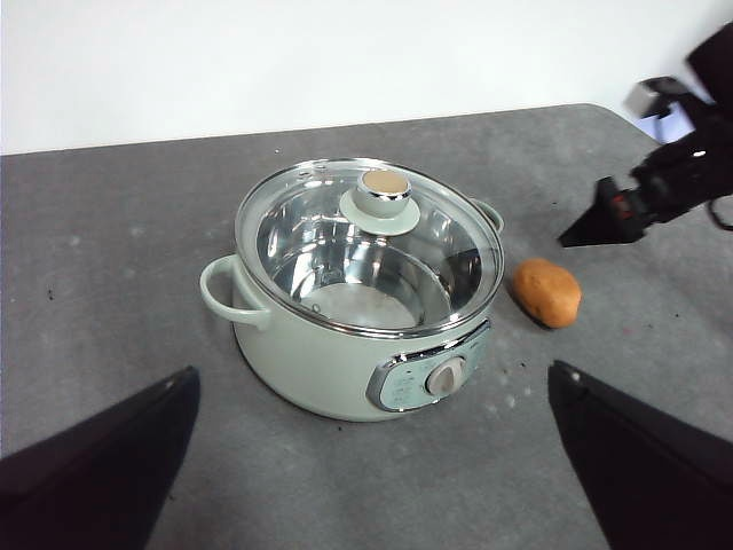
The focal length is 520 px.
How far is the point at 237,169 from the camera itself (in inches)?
28.94

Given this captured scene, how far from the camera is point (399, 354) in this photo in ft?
1.284

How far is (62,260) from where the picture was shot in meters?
0.563

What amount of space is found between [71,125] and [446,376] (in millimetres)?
605

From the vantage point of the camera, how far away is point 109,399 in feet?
1.500

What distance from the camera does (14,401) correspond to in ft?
1.448

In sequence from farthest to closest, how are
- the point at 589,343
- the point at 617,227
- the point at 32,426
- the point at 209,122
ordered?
the point at 209,122 → the point at 589,343 → the point at 617,227 → the point at 32,426

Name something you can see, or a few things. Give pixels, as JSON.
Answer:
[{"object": "lid", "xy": [369, 245]}]

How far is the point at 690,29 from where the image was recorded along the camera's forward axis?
109.5 cm

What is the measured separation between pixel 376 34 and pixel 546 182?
0.358 metres

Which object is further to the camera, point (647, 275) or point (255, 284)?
point (647, 275)

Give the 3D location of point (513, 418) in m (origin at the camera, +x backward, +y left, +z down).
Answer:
(-0.511, -0.136, 0.140)

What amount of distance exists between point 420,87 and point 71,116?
1.801ft

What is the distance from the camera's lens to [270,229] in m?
0.476

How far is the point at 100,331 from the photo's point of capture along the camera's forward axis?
1.660 ft

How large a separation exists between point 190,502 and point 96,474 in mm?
360

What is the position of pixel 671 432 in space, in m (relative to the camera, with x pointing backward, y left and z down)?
(-0.093, -0.053, 0.028)

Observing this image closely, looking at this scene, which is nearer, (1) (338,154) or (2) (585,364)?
(2) (585,364)
